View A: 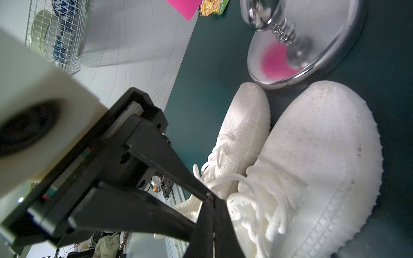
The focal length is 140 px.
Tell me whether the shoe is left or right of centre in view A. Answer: right
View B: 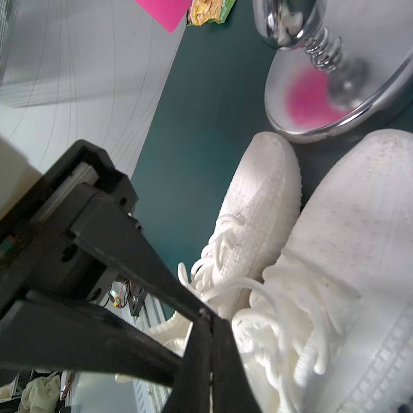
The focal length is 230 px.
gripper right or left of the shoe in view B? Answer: left
